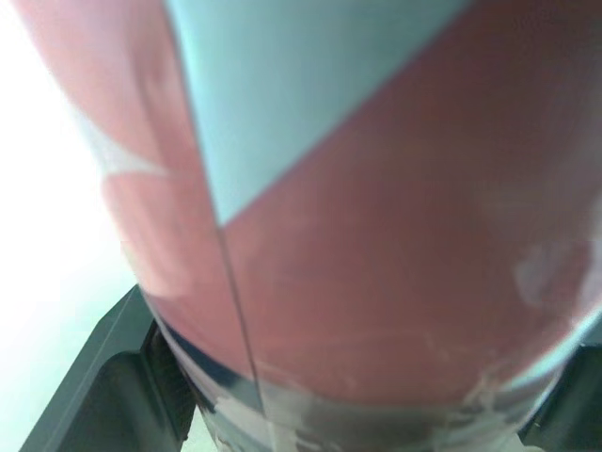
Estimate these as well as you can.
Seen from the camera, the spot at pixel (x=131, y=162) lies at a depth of 5.0 cm.
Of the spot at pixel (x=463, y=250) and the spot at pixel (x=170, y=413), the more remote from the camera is the spot at pixel (x=170, y=413).
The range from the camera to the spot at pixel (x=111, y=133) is 5.1 cm.
